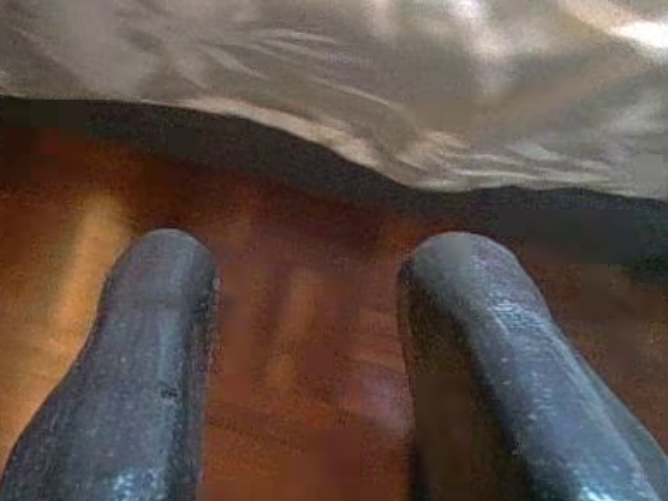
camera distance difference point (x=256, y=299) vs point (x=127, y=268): 60 centimeters
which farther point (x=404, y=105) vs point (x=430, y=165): Point (x=430, y=165)
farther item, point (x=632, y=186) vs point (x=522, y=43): Point (x=632, y=186)
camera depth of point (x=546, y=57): 28 centimeters
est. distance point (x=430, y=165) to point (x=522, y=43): 12 centimeters
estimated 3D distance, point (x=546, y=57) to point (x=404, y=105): 7 centimeters
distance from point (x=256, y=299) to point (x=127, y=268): 61 centimeters
